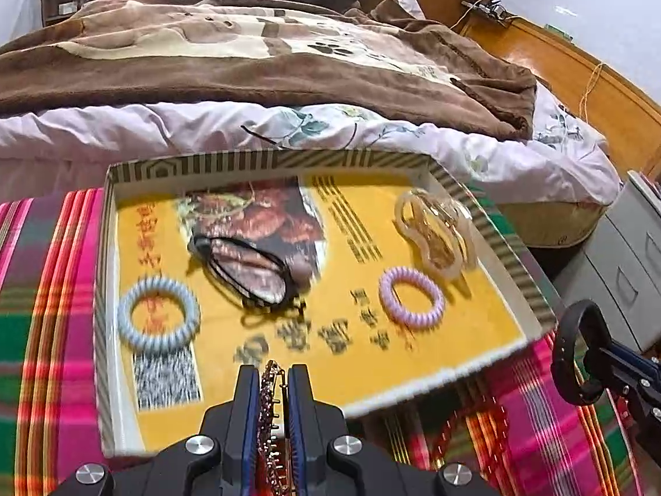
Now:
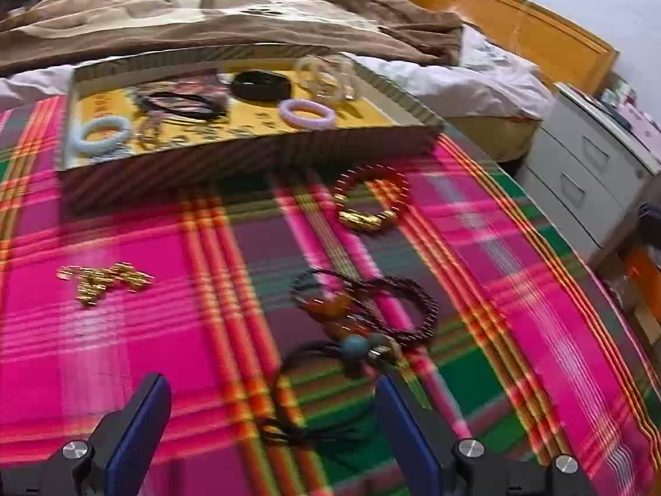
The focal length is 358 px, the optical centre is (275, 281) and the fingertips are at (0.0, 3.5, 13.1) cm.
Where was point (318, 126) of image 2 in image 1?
[427, 328]
